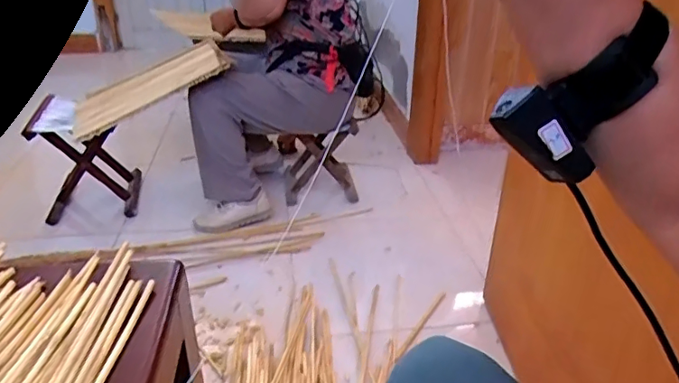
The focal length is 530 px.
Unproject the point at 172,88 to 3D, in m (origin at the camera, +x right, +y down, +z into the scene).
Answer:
(-0.463, -0.283, 1.465)

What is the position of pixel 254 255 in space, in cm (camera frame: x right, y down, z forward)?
(-24.5, 18.3, 152.2)

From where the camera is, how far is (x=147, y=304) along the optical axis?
62.4 cm

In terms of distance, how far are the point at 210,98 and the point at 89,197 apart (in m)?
0.73

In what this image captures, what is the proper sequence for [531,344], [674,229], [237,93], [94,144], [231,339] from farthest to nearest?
[94,144], [237,93], [231,339], [531,344], [674,229]

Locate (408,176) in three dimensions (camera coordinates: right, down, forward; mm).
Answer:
(254, -55, 1949)

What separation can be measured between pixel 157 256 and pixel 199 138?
1.268 ft

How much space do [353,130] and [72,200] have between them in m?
1.05

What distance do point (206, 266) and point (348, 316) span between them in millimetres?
419

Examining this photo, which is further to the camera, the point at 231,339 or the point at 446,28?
the point at 446,28

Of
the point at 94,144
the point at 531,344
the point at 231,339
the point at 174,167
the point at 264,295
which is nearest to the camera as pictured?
the point at 531,344

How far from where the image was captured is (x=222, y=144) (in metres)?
1.57

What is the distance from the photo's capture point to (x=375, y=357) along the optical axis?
3.789ft

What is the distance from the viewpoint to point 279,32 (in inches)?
62.12

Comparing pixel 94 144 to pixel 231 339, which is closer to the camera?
pixel 231 339

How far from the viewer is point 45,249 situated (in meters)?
1.50

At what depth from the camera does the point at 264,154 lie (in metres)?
2.01

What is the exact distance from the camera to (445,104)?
2.10 meters

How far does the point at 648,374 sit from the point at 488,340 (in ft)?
2.03

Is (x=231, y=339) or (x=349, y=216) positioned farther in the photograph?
(x=349, y=216)

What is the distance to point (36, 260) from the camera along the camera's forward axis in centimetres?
145.8

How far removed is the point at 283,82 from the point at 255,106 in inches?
4.42

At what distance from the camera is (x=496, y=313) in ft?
4.12
